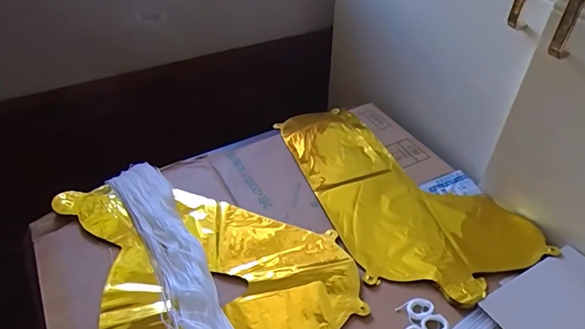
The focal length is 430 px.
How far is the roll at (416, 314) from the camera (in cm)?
47.4
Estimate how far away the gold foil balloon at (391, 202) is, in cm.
62.9
